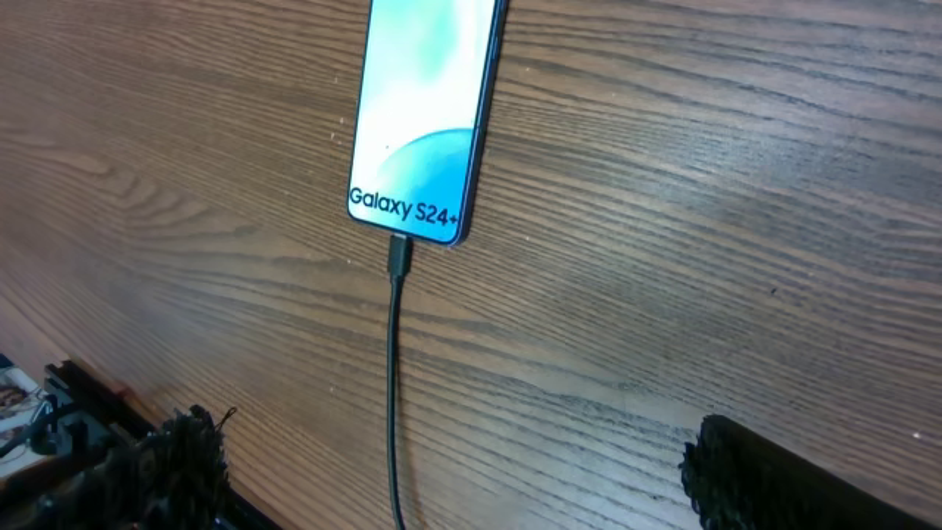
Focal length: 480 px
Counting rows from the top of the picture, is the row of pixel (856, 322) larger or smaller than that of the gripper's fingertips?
Smaller.
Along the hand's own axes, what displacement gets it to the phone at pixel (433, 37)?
Left: 0.7 inches, up: 2.9 inches and forward: 7.1 inches.
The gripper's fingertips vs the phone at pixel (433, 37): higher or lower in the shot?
Lower.
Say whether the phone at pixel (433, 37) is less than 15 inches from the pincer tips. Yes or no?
Yes.
